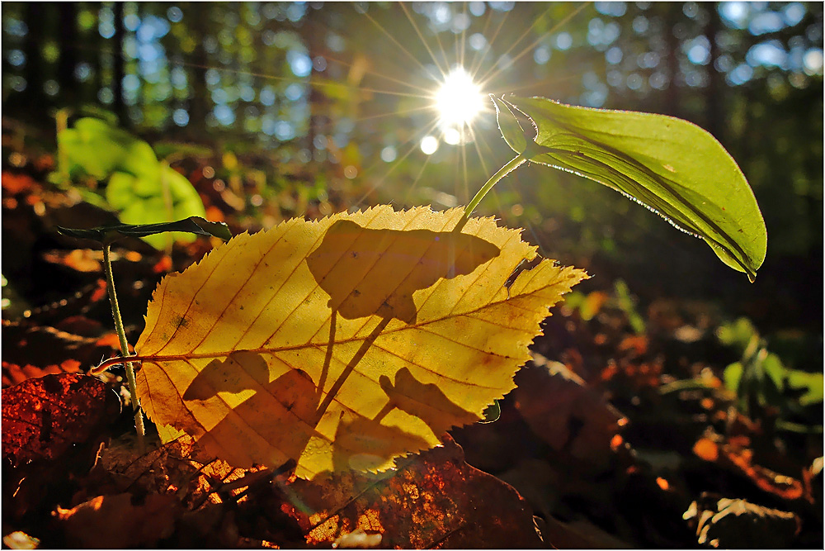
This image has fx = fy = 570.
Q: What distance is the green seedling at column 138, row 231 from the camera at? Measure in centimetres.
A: 10.0
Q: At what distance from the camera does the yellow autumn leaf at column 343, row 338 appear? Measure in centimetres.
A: 9.8
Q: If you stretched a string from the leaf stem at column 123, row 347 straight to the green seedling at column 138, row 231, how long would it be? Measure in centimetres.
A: 2.0
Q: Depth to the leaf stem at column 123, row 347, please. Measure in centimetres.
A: 10.0
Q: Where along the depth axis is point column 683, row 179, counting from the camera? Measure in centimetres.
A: 9.2
